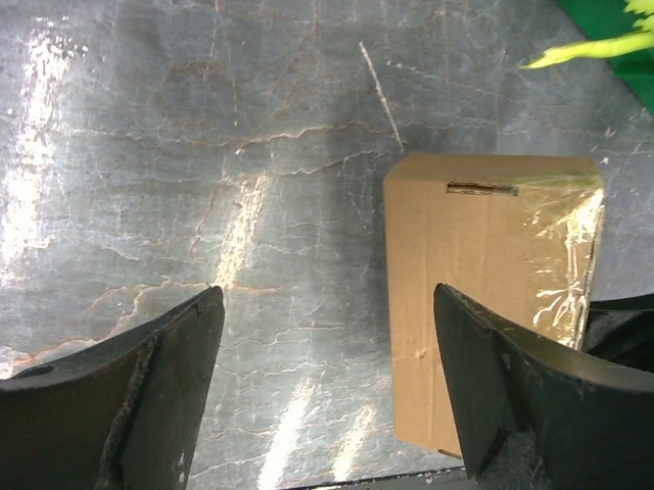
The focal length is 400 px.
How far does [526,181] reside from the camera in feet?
0.560

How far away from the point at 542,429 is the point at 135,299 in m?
0.205

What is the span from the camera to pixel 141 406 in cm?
8.5

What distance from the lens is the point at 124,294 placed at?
0.213m

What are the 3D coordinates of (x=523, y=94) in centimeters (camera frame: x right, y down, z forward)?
(13.1, -10.4, 27.3)

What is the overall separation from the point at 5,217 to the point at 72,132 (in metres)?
0.049

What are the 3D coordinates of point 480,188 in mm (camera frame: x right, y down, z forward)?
(65, -25, 177)

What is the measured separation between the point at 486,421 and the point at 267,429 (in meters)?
0.236

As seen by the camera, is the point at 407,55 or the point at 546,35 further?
the point at 546,35

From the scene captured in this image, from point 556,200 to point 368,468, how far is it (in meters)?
0.316

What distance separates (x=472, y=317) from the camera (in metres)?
0.110

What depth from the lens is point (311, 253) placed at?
0.253 m

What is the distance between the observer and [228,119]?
0.200 m

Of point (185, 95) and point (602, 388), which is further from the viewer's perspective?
point (185, 95)

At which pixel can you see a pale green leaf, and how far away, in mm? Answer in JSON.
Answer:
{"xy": [593, 49], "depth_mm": 176}

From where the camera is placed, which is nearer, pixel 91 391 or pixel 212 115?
pixel 91 391

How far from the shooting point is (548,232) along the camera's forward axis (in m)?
0.171

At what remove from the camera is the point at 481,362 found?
10.3 centimetres
